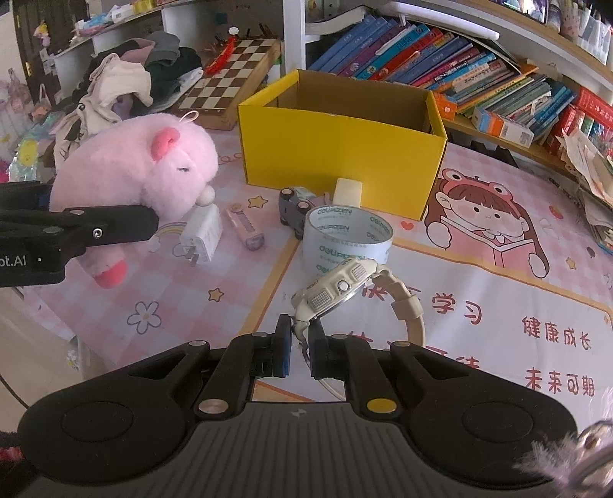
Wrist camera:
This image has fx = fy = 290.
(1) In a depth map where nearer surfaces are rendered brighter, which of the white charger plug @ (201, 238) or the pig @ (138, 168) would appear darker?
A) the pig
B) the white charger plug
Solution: B
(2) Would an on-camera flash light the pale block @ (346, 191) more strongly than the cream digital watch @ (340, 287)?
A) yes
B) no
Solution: B
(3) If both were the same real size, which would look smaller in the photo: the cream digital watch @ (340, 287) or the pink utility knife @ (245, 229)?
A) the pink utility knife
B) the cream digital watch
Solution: A
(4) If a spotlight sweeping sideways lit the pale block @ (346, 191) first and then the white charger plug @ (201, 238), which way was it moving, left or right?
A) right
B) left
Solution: B
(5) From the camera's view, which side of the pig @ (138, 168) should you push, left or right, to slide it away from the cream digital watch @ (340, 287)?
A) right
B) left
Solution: A
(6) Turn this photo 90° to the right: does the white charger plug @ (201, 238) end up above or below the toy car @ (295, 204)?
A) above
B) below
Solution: A
